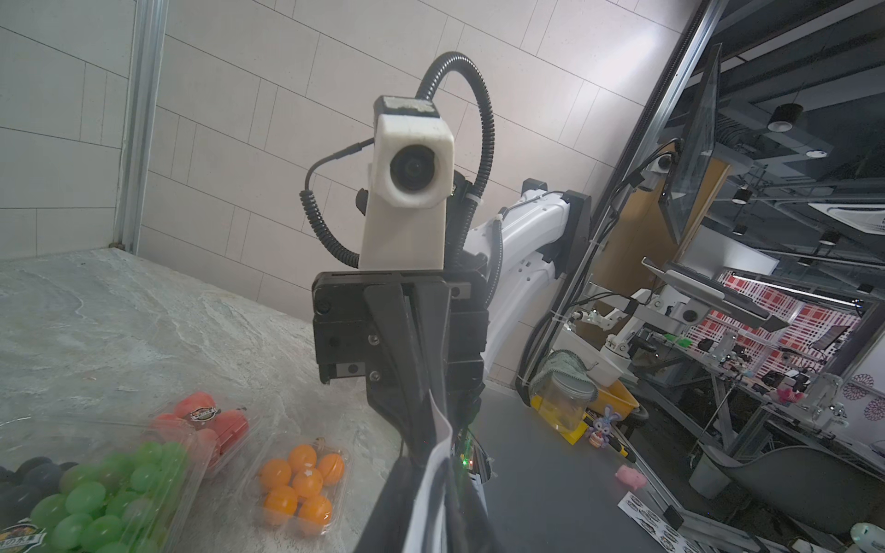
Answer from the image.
Q: how much to nudge the hand left or right for the red-fruit box seen at (225, 421)
In mm, please. Roughly is fine.
A: left 226 millimetres
Q: Along the tool's pointing axis, how far past the tip is the red-fruit box seen at (225, 421) in mm? Roughly is fine.
A: 183 millimetres
